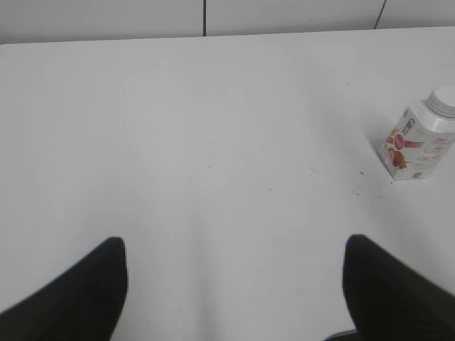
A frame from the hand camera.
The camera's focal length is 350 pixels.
- Measure the gap from the fingertips to the cap near (441, 101).
- 33cm away.
- How far away along the pointing direction is the bottle near (416, 145) from the gripper fingertips?
- 27cm more.
- The gripper must shift which way to line up with the bottle near (416, 145), left or right?
- Right.
